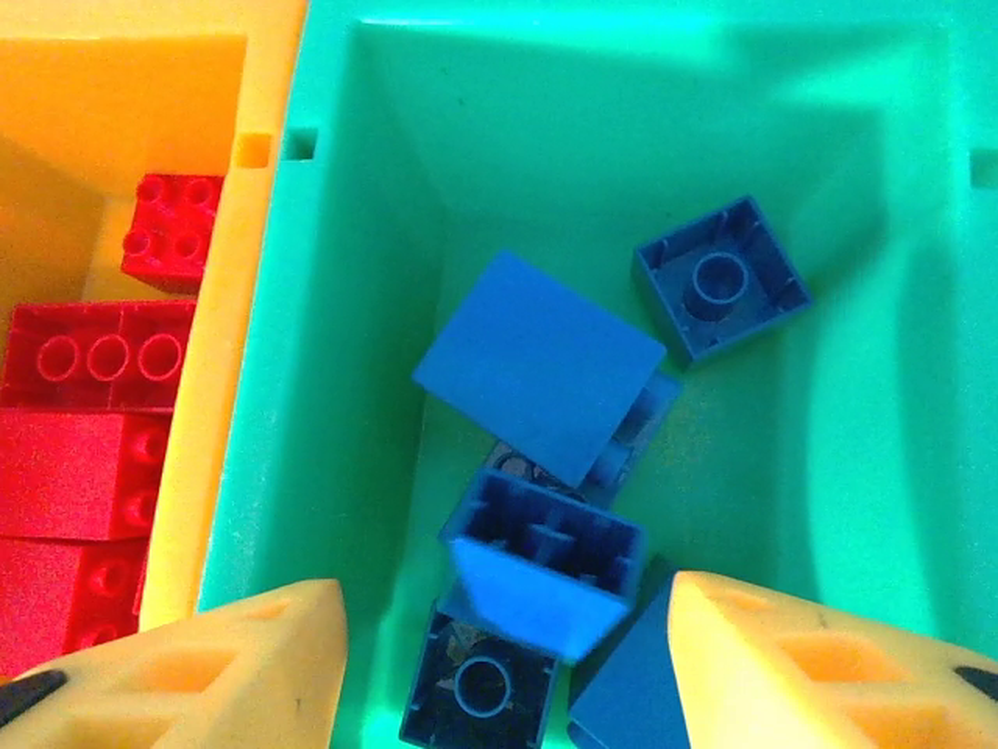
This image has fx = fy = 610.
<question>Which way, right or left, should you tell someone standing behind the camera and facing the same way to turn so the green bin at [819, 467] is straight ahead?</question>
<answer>right</answer>
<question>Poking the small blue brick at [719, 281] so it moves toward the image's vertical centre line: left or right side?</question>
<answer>right</answer>
